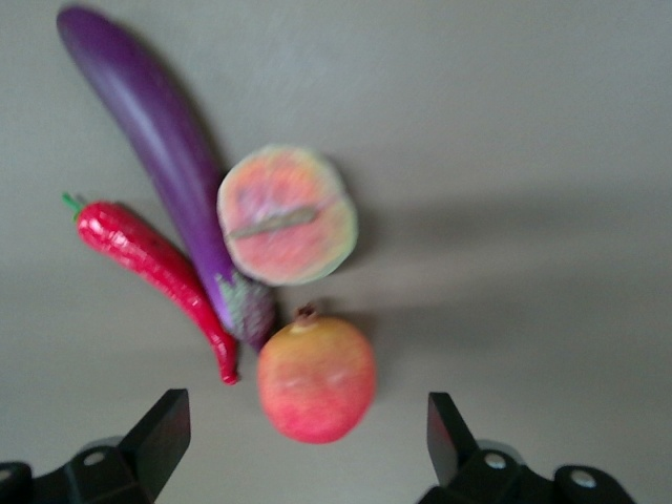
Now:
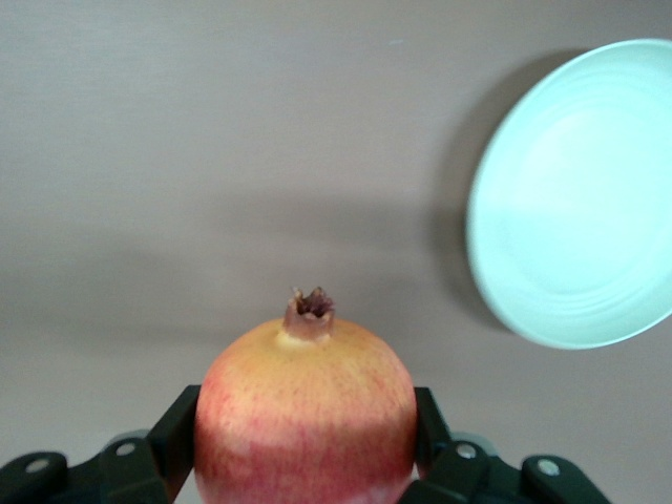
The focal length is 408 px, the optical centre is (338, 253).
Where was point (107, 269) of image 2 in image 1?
[564, 62]
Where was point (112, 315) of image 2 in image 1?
[572, 121]
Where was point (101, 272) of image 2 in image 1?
[557, 68]
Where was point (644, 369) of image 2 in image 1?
out of view
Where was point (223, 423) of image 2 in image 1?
moved
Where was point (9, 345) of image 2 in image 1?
[466, 184]
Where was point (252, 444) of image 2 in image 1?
moved
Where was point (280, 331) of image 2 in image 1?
moved
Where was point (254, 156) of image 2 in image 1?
out of view
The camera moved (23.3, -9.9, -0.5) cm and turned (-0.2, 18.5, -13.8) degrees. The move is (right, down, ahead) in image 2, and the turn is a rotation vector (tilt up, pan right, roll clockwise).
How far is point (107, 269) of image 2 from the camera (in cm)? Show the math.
Match in image 1: (564, 62)
Lens distortion: small
Corrected for the turn = (564, 62) rotated by (0.2, -18.5, 13.8) degrees = (448, 122)
Disparity in x = 448 - 107 = 341 px
Pixels from centre = 448 - 338 = 110 px
Depth = (focal length * move right - pixels from centre * move ahead) / disparity = (408 * 23.3 - 110 * (-0.5)) / 341 = (9506.4 - (-55)) / 341 = 9561.4 / 341 = 28.0 cm
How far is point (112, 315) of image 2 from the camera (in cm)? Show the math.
Match in image 1: (572, 121)
Lens distortion: small
Corrected for the turn = (572, 121) rotated by (0.2, -18.5, 13.8) degrees = (442, 174)
Disparity in x = 442 - 112 = 330 px
Pixels from centre = 442 - 338 = 104 px
Depth = (focal length * move right - pixels from centre * move ahead) / disparity = (408 * 23.3 - 104 * (-0.5)) / 330 = (9506.4 - (-52)) / 330 = 9558.4 / 330 = 29.0 cm
